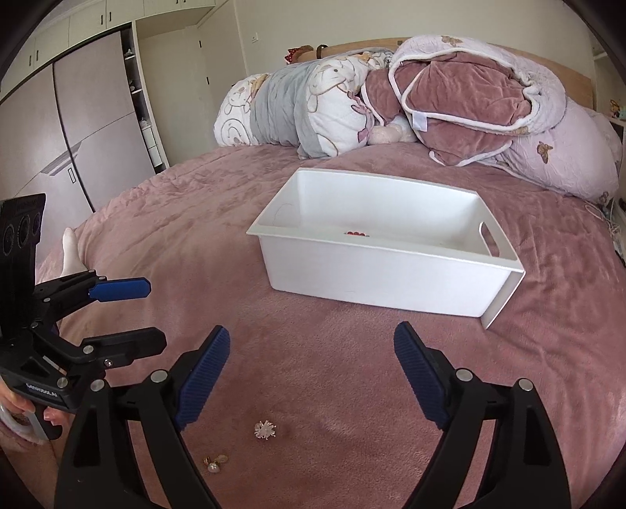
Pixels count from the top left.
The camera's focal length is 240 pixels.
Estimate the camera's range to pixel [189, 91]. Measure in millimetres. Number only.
2040
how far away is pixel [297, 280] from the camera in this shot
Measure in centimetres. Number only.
27.6
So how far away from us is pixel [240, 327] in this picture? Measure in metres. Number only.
0.264
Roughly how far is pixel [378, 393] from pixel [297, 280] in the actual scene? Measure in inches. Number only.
6.0
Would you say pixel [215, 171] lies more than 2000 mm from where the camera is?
No
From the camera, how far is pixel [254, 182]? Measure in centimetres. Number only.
58.7
